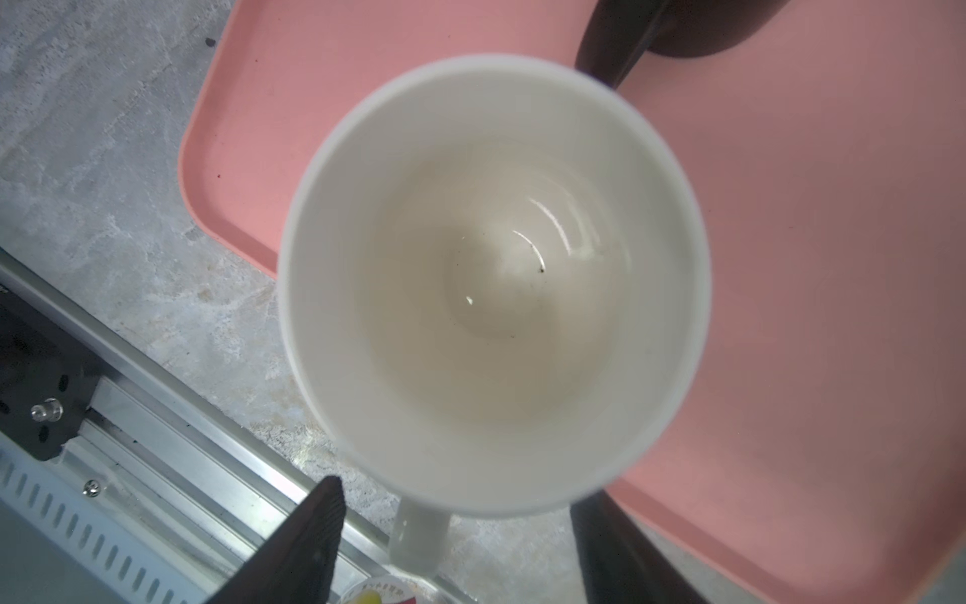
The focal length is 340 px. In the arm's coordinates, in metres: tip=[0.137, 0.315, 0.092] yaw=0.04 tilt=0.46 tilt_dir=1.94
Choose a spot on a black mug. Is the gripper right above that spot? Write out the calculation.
Black mug: at (686, 28)
Where the gripper would land: (477, 402)
Error right in the image ~ 0.082 m
Error up in the image ~ 0.148 m
Image right, in the arm's axes = (cos(yaw), sin(yaw)) = (cos(0.04), sin(0.04)) = (0.999, 0.040)
Image up, in the arm's axes = (-sin(yaw), cos(yaw)) = (-0.040, 0.999)
Move = error right * image right + error up * image up = 0.082 * (0.999, 0.040) + 0.148 * (-0.040, 0.999) = (0.076, 0.151) m
New position = tip + move = (0.137, 0.315) + (0.076, 0.151) = (0.213, 0.466) m
Length of the move = sqrt(0.076**2 + 0.151**2) = 0.169 m
Lined up (within 0.02 m)? 0.169 >= 0.02, so no
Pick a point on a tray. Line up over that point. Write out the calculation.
Tray: at (803, 472)
Where the gripper would land: (477, 402)
Error right in the image ~ 0.145 m
Error up in the image ~ -0.022 m
Image right, in the arm's axes = (cos(yaw), sin(yaw)) = (cos(0.04), sin(0.04)) = (0.999, 0.040)
Image up, in the arm's axes = (-sin(yaw), cos(yaw)) = (-0.040, 0.999)
Move = error right * image right + error up * image up = 0.145 * (0.999, 0.040) + (-0.022) * (-0.040, 0.999) = (0.146, -0.016) m
New position = tip + move = (0.137, 0.315) + (0.146, -0.016) = (0.283, 0.299) m
Length of the move = sqrt(0.146**2 + (-0.016)**2) = 0.147 m
Lined up to begin with (within 0.02 m)? 0.147 >= 0.02, so no
